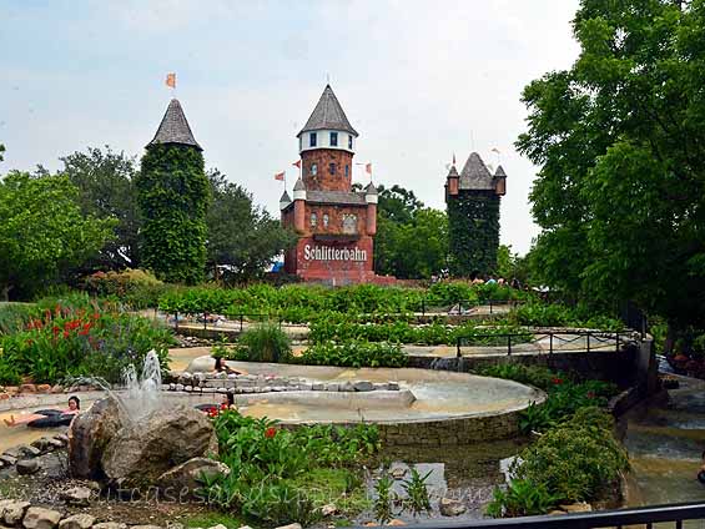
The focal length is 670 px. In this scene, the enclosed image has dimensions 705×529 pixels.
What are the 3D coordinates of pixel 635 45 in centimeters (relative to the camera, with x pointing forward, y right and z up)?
(1275, 537, 415)

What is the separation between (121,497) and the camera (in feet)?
22.1

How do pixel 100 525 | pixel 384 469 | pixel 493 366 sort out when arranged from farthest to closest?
pixel 493 366
pixel 384 469
pixel 100 525

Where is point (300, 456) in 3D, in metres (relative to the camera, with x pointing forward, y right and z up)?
(8.12, -0.64, -2.32)

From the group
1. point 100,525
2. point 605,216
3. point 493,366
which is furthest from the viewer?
point 493,366

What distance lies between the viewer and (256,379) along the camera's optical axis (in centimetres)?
1310

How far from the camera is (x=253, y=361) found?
16047 mm

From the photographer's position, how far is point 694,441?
41.1 feet

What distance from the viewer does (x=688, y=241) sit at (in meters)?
10.8

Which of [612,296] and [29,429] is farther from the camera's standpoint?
[612,296]

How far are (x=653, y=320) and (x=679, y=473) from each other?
919 inches

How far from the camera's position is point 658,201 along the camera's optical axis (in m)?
10.1

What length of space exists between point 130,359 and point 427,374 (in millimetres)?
6268

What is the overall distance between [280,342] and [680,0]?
36.7 feet

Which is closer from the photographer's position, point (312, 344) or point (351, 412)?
point (351, 412)

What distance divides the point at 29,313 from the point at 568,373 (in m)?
13.1

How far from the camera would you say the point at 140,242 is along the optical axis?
42163 millimetres

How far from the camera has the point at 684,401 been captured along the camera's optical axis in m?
17.0

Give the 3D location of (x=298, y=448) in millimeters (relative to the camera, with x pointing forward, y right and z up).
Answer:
(8332, -667, -2288)

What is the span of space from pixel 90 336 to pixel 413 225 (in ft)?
182

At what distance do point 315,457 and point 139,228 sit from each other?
36.2 metres

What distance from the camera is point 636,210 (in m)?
10.0
